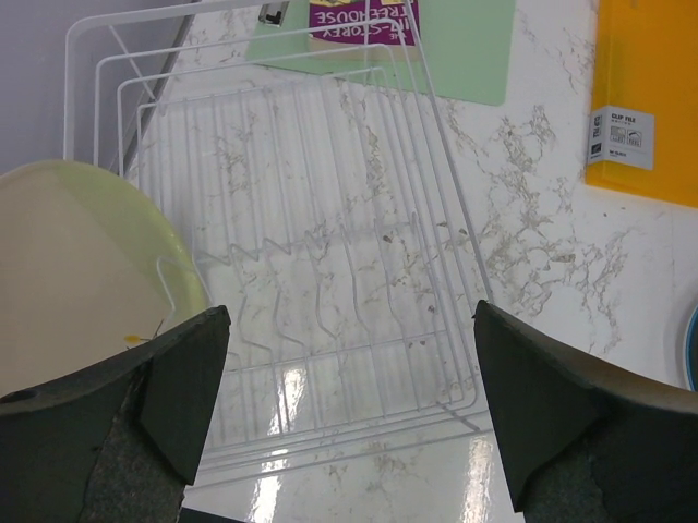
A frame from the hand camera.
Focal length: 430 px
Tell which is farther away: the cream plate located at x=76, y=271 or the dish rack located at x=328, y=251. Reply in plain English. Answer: The dish rack is deeper.
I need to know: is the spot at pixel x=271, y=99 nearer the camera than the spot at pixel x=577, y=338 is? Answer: No.
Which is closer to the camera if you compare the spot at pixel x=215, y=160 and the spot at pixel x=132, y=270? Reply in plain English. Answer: Closer: the spot at pixel x=132, y=270
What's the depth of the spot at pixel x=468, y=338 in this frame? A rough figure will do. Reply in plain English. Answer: Close to 16 inches.
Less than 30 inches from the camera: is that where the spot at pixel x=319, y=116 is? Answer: Yes.
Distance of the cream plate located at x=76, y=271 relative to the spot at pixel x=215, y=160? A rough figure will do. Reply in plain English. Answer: Just about 9 inches.
